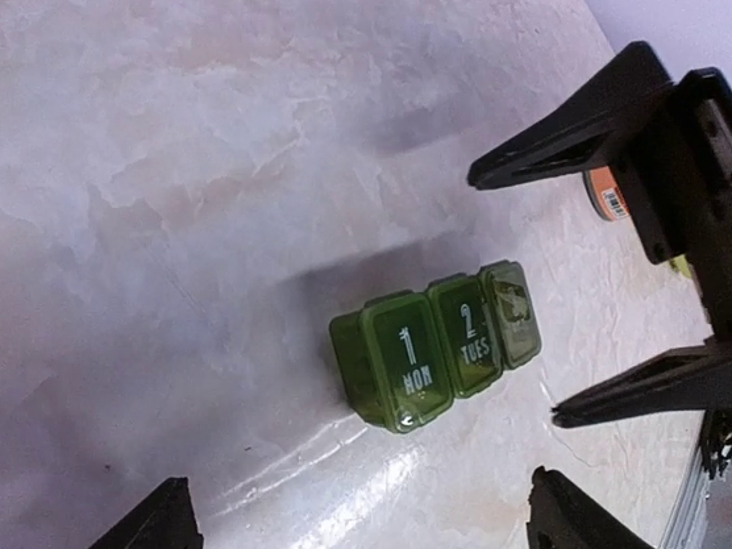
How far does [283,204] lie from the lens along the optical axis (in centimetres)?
15.6

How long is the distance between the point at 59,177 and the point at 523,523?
23.5cm

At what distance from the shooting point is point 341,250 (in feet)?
0.545

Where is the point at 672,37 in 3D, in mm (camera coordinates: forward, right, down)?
(517, 450, -345)

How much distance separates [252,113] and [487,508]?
187 millimetres

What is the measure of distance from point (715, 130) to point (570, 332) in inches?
6.11

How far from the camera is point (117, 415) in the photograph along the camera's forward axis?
0.354 feet

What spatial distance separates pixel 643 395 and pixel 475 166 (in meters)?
0.090

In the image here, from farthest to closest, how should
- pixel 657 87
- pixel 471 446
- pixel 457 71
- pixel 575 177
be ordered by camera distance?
1. pixel 575 177
2. pixel 457 71
3. pixel 471 446
4. pixel 657 87

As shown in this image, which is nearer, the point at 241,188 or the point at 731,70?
the point at 241,188

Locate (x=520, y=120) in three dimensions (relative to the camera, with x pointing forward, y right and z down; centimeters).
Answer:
(27.7, 10.0, -9.9)

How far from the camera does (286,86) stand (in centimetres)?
16.8

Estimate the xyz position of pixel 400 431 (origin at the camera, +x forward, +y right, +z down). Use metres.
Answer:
(0.134, 0.011, 0.047)

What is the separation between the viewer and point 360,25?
0.204 metres

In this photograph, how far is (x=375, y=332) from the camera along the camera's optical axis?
134 mm

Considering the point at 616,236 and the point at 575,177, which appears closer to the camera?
the point at 575,177

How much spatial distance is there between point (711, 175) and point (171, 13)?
20.1 cm

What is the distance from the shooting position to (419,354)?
0.468ft

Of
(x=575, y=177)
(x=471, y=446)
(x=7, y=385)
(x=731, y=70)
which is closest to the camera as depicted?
(x=7, y=385)

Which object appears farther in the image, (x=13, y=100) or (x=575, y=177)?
(x=575, y=177)

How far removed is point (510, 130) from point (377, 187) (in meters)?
0.126

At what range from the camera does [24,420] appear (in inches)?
3.62

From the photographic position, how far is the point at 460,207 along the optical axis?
0.214m
